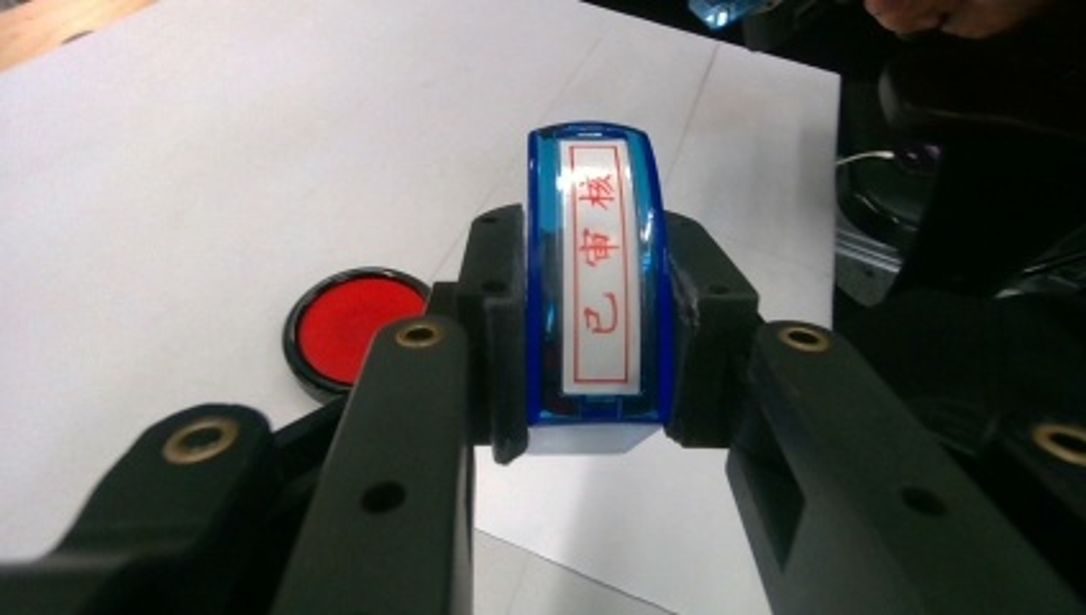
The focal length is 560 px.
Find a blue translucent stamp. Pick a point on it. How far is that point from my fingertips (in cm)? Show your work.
Where the fingertips would meet: at (567, 283), depth ≈ 10.8 cm
Blue translucent stamp: at (598, 339), depth ≈ 9.5 cm
Forward = object depth − fingertip depth = 9.5 − 10.8 = -1.3 cm
Right of the fingertips ≈ 0.5 cm
Down from the fingertips ≈ 1.0 cm
Total distance = √(forward² + right² + down²) = √((-1.3)² + 0.5² + 1.0²) = 1.7 cm
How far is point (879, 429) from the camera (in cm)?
6.2
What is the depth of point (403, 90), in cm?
37.2
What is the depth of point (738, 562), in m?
0.209
